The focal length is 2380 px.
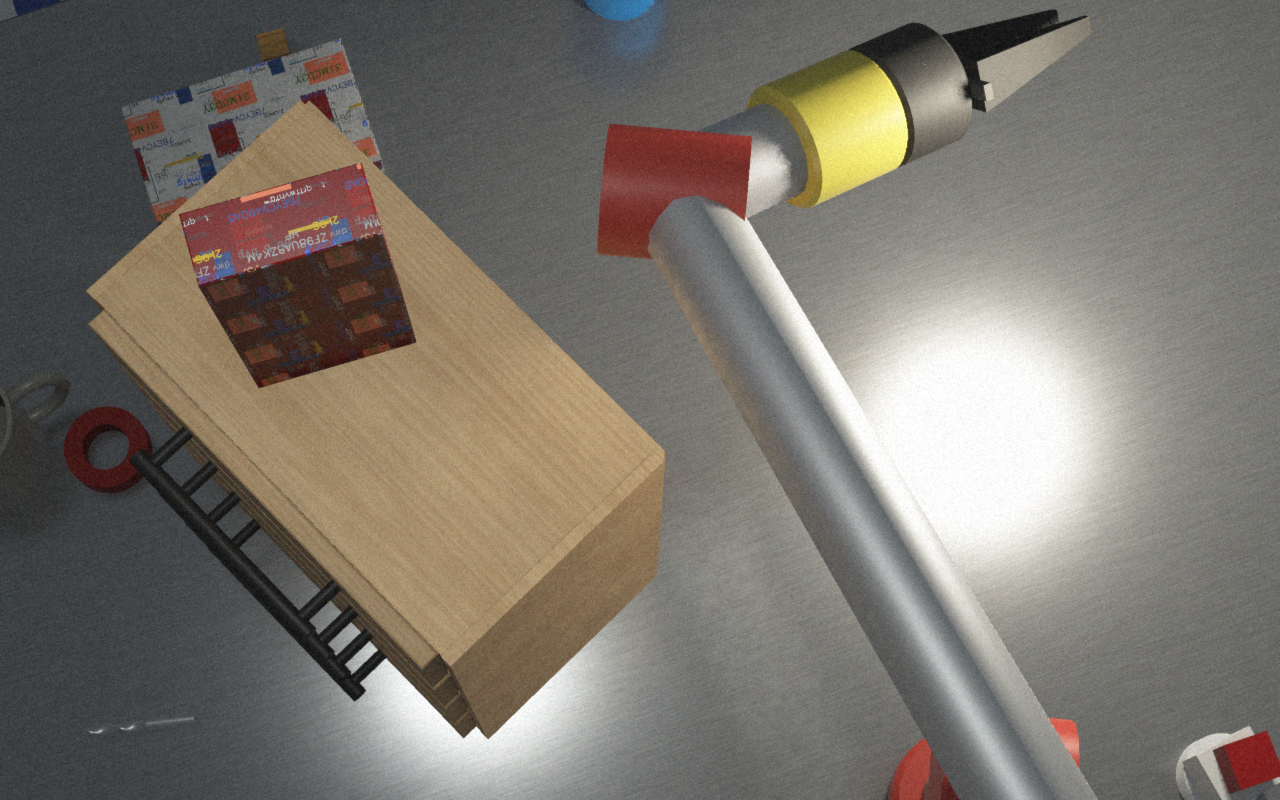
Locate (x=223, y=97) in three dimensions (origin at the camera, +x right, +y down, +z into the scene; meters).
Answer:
(-0.293, -0.213, 1.678)

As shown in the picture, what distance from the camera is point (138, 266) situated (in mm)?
1319

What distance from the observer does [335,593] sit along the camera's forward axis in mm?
1320

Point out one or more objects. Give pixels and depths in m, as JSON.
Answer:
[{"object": "cube", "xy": [273, 44], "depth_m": 1.710}]

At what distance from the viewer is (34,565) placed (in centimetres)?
163.5

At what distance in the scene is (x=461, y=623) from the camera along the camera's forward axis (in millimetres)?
1271

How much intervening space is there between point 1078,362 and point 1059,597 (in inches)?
6.62

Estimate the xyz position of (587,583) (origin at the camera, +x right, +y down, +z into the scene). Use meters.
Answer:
(-0.031, 0.109, 1.417)

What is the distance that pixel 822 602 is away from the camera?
1.63m

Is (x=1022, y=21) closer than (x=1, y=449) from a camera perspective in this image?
Yes

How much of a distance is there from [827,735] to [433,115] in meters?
0.52

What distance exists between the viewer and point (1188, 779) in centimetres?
157.9

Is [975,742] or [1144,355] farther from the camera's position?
[1144,355]

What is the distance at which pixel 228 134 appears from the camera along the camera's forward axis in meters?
1.67

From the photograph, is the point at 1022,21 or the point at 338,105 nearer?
the point at 1022,21

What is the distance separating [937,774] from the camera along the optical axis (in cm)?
140.2

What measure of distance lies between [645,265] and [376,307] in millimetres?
485

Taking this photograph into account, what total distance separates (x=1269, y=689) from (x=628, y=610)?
0.44 m
